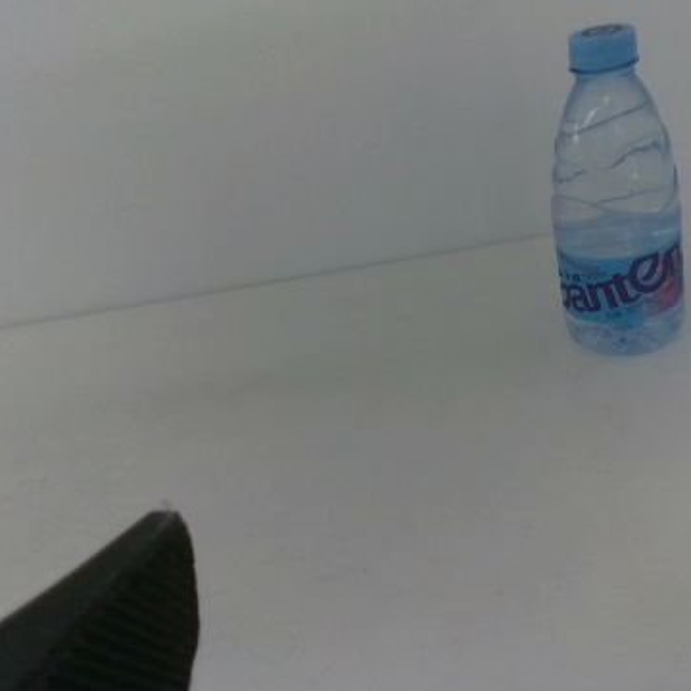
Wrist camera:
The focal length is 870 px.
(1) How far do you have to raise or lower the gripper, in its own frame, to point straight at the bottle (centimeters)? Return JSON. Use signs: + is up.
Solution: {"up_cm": 0.6}
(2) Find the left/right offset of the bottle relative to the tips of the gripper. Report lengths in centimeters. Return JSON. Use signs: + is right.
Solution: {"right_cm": 9.3}
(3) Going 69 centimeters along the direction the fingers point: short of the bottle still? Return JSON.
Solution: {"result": false}
